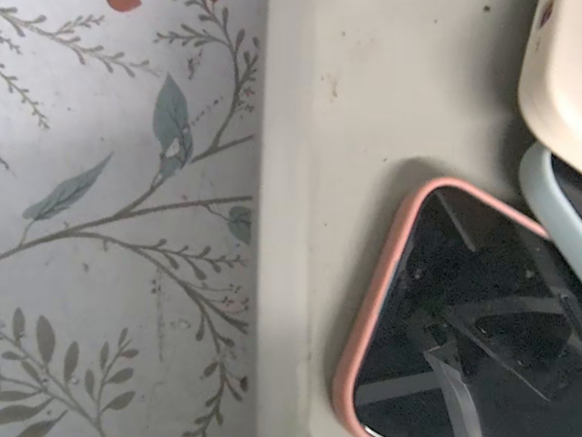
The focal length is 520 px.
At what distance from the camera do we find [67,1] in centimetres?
15.8

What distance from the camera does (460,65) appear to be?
0.166 m

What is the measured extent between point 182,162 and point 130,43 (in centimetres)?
3.7

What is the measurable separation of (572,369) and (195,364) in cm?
10.5

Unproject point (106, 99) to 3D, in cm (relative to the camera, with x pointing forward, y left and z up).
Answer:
(15.5, 5.4, 3.2)

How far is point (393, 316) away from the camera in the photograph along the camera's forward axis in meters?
0.140

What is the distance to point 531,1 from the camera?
0.172 metres

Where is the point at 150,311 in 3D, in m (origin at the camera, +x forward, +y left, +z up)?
(0.146, 0.040, -0.025)

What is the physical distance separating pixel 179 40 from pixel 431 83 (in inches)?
3.06

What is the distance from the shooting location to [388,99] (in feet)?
0.526

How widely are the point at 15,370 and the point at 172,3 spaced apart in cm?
11.0

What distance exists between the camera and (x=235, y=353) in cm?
14.8

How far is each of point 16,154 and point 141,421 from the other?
0.258 ft

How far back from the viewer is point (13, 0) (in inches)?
6.08

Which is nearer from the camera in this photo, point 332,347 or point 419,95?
point 332,347

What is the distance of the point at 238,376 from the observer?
147mm

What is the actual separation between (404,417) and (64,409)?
0.091 metres

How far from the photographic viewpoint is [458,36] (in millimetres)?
167

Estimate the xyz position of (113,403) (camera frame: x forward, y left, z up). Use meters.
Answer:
(0.139, 0.049, -0.048)
